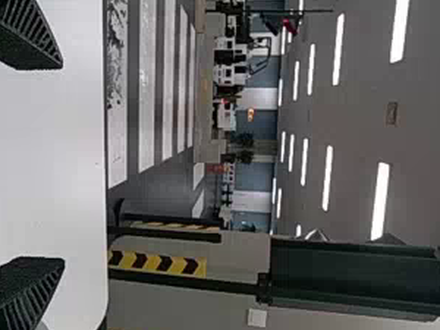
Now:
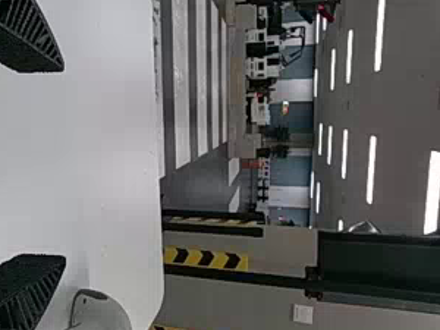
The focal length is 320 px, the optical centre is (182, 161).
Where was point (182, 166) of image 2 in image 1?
[146, 170]
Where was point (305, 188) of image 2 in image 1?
[268, 194]
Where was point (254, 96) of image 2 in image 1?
[221, 102]
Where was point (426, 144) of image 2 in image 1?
[375, 155]
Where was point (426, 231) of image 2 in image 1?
[372, 236]
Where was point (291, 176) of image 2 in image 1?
[254, 182]
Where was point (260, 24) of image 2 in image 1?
[228, 32]
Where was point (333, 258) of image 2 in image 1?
[284, 265]
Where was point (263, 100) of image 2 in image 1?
[229, 106]
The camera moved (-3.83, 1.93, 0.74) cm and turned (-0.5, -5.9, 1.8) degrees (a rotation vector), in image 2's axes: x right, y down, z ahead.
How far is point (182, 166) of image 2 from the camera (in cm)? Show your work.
Match in image 1: (146, 170)
Lens distortion: small
Corrected for the turn = (146, 170) rotated by (0.5, 5.9, -1.8) degrees = (179, 168)
Shift in x = 179 - 182 = -3 px, too small to triangulate
Depth by eye ~ 346.3 cm
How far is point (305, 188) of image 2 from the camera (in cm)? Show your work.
Match in image 1: (268, 194)
Lens distortion: small
Corrected for the turn = (268, 194) rotated by (0.5, 5.9, -1.8) degrees = (305, 189)
Shift in y = 189 - 188 = 1 px, too small to triangulate
Depth by eye ~ 1187.3 cm
